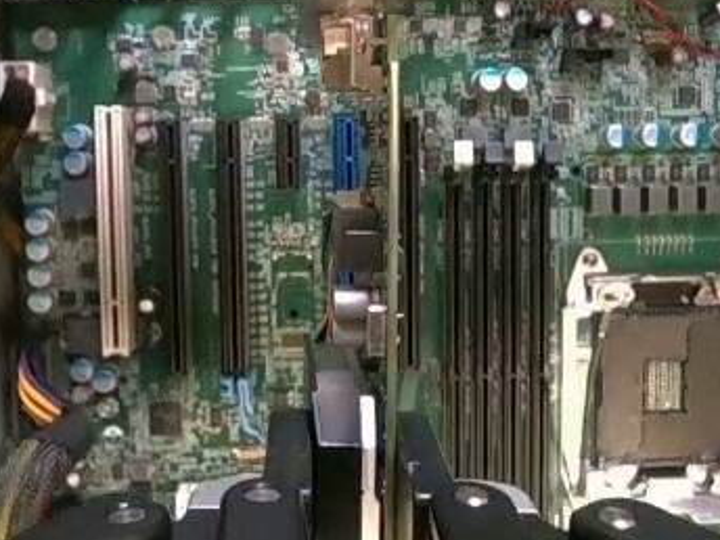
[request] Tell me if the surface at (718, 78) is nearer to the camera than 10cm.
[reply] No
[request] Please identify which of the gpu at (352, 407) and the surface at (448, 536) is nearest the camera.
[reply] That's the surface at (448, 536).
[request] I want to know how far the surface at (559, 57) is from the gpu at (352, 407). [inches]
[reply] About 7.8in, straight-line.
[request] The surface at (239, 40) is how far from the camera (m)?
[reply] Depth: 0.287m.
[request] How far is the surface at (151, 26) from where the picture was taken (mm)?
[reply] Close to 283mm.
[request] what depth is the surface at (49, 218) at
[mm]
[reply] Depth: 283mm.
